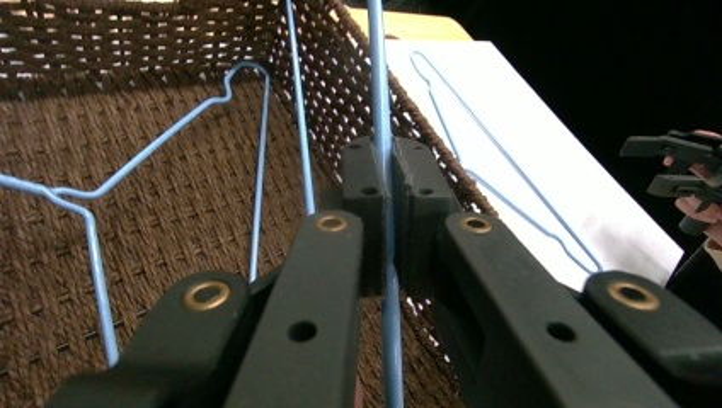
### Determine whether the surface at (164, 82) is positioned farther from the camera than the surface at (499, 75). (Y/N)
N.

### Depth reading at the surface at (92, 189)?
I'd say 9.3 in.

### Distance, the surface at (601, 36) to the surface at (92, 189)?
Looks like 56.2 in.

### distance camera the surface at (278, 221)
I'd say 11.3 in.

